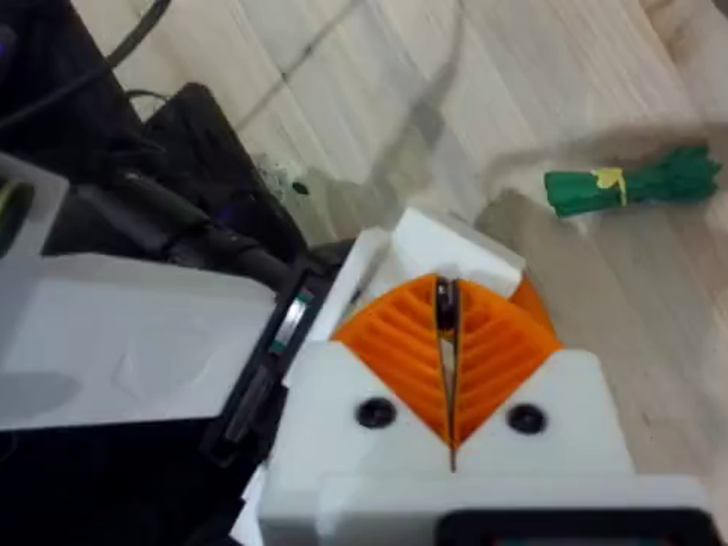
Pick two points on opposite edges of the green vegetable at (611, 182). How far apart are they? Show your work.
Physical size: about 9.9 cm
Opposite edges: (544, 191), (720, 169)
Size in the image = sqrt((720 - 544)^2 + (191 - 169)^2) = 177 px
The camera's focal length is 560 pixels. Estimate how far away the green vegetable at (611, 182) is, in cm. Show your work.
Distance from the camera = focal length * physical size / size in the image = 560 * 9.9 / 177 = 31.3 cm
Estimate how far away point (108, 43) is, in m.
0.445
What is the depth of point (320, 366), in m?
0.130
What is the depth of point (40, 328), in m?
0.160
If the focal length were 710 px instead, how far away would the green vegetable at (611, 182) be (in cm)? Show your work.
Distance from the camera = focal length * physical size / size in the image = 710 * 9.9 / 177 = 39.7 cm
